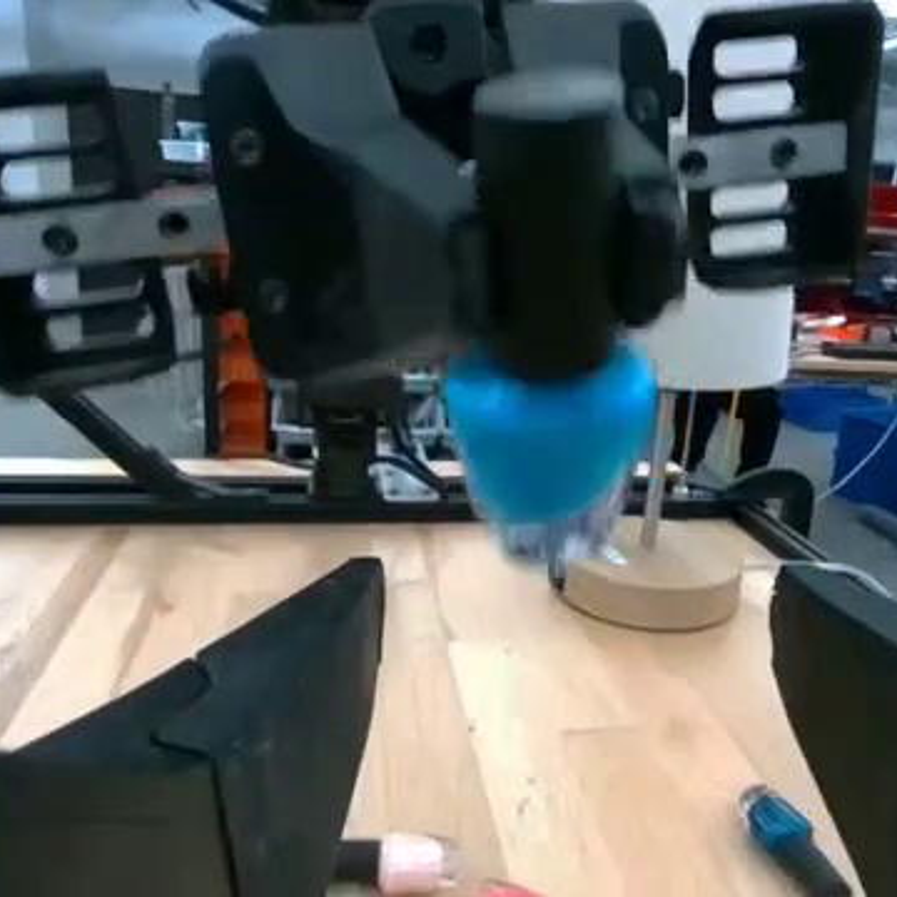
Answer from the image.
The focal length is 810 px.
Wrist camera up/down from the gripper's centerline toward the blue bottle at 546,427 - up
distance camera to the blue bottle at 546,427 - 0.09 m
